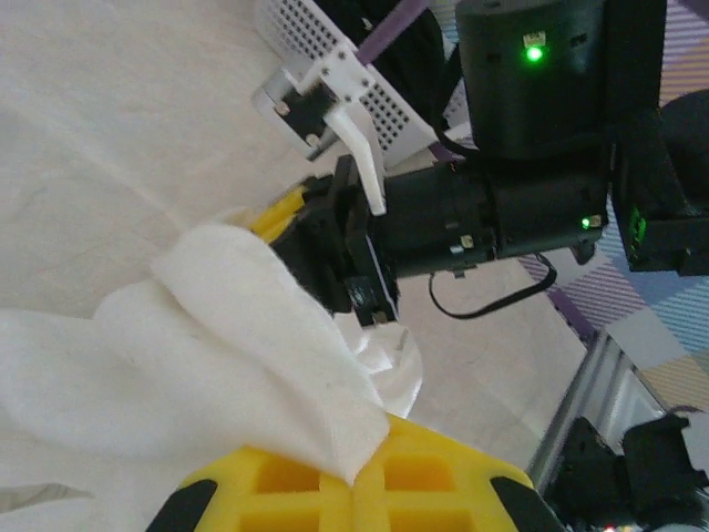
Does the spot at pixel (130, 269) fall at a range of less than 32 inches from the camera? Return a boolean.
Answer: True
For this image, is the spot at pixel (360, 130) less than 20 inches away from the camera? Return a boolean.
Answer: True
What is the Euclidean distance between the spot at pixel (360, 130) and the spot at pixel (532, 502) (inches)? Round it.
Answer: 6 inches
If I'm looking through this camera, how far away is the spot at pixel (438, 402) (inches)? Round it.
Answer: 17 inches
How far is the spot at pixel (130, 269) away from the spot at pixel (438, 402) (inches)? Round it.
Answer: 12 inches
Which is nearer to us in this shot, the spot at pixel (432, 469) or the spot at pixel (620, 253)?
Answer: The spot at pixel (432, 469)
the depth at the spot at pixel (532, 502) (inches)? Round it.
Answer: 2 inches
